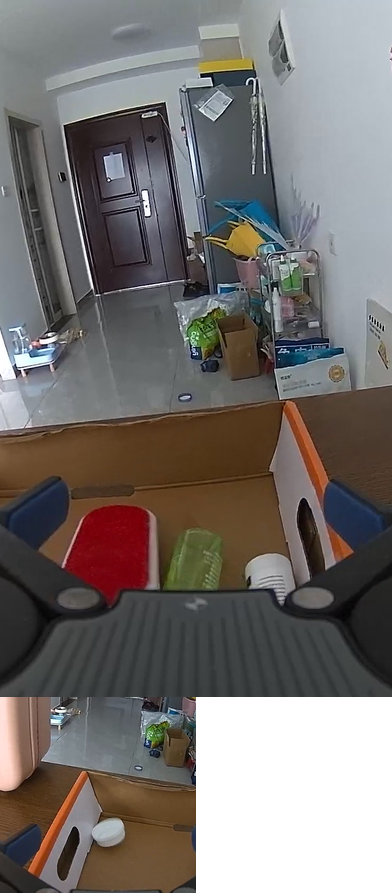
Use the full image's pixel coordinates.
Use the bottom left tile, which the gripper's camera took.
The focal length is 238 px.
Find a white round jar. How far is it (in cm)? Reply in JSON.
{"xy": [107, 832], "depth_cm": 28.2}
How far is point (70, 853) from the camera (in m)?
0.244
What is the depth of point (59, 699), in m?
3.295
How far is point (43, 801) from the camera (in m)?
0.357
